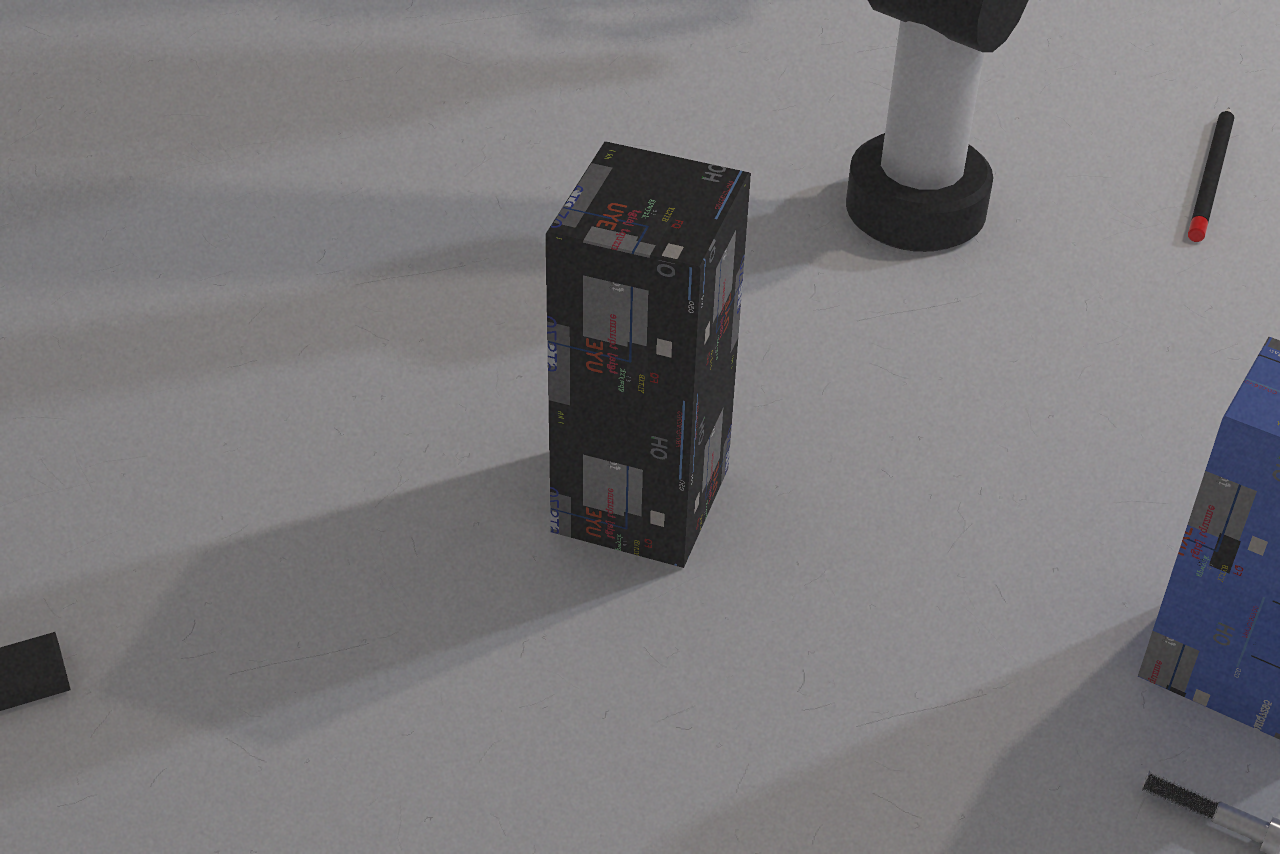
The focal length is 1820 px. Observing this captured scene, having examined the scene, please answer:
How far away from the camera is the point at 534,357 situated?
99.7cm

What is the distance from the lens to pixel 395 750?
2.632 ft

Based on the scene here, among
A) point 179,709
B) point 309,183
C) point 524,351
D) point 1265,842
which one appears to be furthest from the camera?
point 309,183

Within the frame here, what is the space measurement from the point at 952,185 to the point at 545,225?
9.50 inches

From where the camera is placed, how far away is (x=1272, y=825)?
76.5cm

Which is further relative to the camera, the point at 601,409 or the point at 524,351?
the point at 524,351

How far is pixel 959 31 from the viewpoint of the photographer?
38.28 inches

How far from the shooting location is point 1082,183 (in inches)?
44.39

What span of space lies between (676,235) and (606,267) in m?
0.033

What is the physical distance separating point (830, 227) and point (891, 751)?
0.386m

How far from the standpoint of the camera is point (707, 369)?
0.822 meters

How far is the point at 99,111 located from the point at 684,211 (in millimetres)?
536

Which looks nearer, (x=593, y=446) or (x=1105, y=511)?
(x=593, y=446)

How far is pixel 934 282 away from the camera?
3.453 ft

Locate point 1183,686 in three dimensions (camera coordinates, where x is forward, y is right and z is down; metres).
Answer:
(0.829, 0.248, 0.118)

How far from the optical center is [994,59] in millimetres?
1231

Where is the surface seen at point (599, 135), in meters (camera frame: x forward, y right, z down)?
(1.155, -0.026, -0.185)
